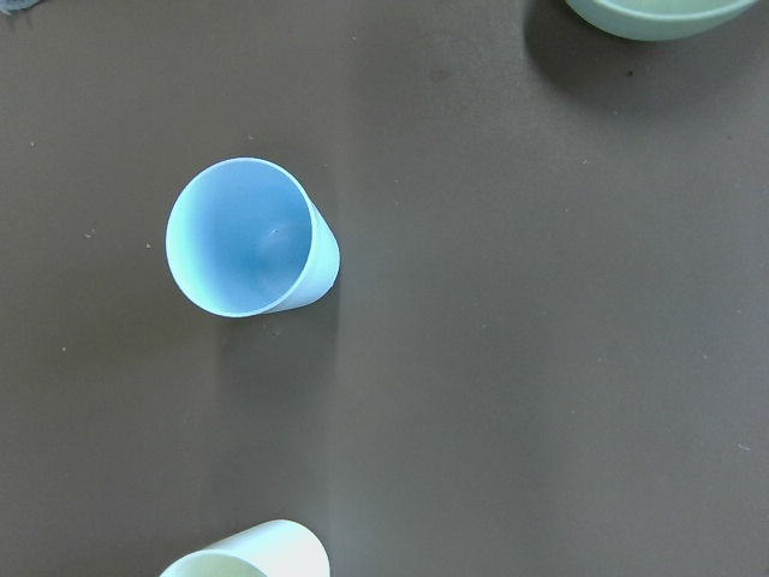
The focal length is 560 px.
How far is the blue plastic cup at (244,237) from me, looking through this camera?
12.9 inches
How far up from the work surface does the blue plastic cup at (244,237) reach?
3.2 inches
